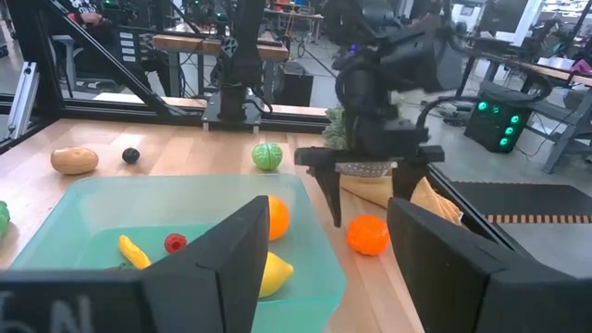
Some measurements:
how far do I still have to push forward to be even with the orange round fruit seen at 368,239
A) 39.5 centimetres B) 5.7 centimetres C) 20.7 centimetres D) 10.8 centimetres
C) 20.7 centimetres
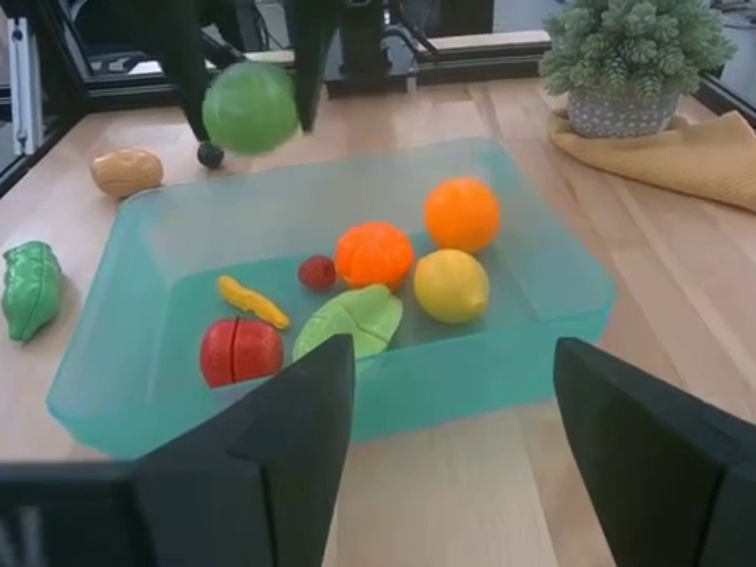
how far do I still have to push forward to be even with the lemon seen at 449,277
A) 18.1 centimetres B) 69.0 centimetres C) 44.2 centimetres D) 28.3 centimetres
A) 18.1 centimetres
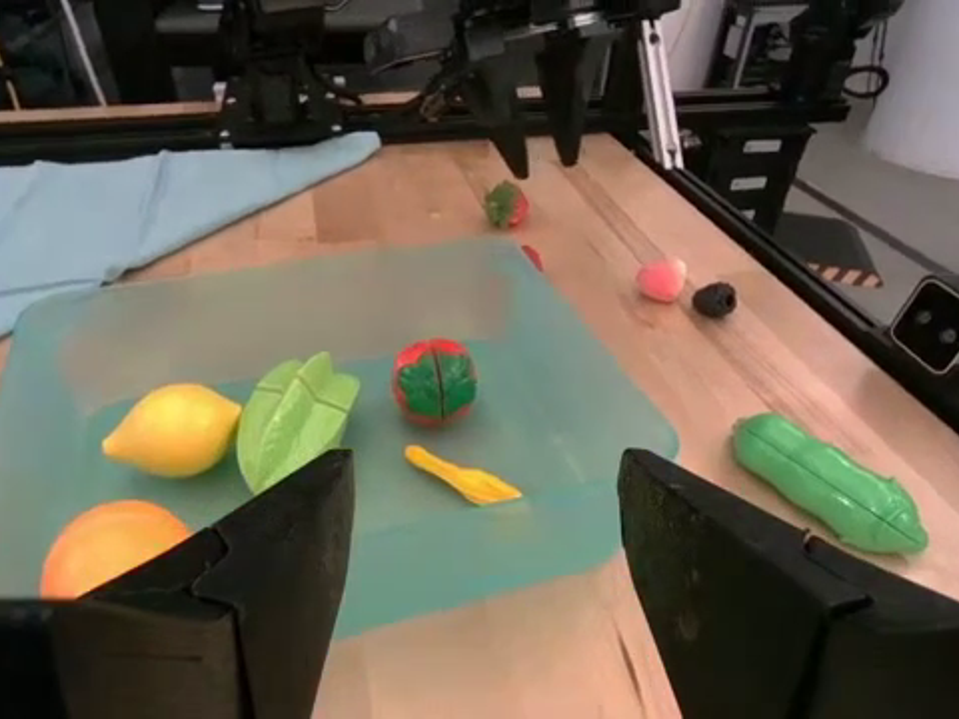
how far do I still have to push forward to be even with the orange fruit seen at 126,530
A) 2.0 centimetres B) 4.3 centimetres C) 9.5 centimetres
C) 9.5 centimetres
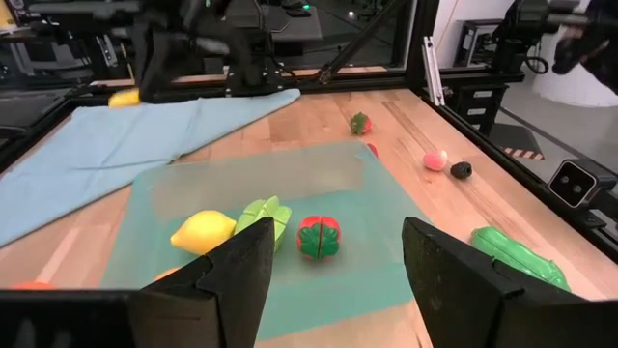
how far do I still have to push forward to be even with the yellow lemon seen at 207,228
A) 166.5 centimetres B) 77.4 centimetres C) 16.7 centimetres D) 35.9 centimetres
C) 16.7 centimetres
